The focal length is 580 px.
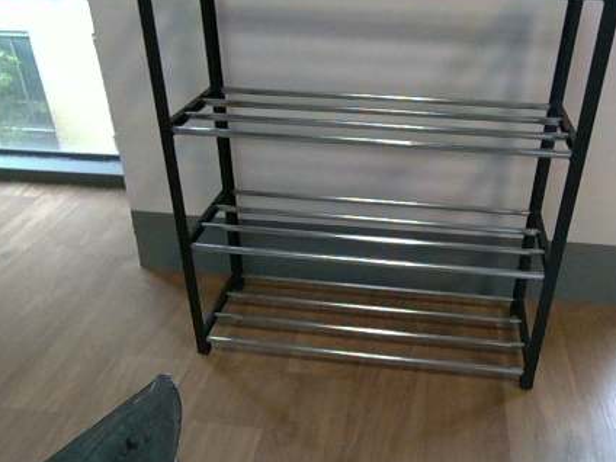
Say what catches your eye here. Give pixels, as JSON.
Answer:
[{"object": "rack", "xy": [374, 135]}]

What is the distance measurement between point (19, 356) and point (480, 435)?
0.671 metres

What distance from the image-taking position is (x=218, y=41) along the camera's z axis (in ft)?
2.777

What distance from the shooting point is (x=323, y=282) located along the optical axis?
102.1 centimetres

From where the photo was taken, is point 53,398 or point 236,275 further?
point 236,275

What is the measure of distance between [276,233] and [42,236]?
528mm

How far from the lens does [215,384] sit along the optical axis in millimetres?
799

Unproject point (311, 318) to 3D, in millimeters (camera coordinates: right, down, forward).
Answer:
(7, 142, 929)

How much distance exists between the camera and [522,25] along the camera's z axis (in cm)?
76.4

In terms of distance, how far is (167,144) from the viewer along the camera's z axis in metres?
0.721

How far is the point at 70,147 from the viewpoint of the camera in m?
1.699

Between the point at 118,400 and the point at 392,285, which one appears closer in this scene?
the point at 118,400

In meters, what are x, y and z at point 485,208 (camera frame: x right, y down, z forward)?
(0.286, -0.036, 0.915)

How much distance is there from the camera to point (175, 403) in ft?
0.325

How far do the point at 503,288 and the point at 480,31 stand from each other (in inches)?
16.34

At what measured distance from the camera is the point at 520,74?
2.627 ft
